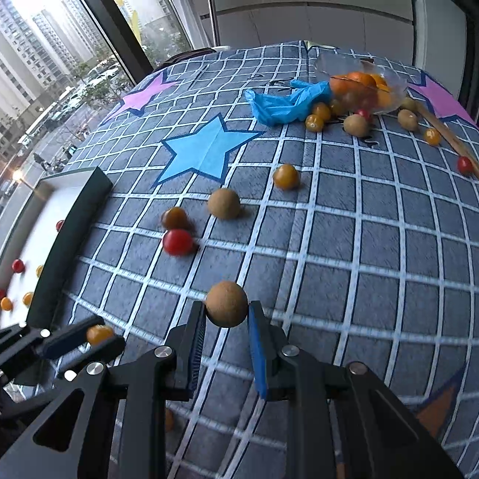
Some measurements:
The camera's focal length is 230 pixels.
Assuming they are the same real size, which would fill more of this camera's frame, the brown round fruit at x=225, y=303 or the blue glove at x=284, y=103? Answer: The brown round fruit.
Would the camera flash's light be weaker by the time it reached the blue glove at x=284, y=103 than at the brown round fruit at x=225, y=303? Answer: Yes.
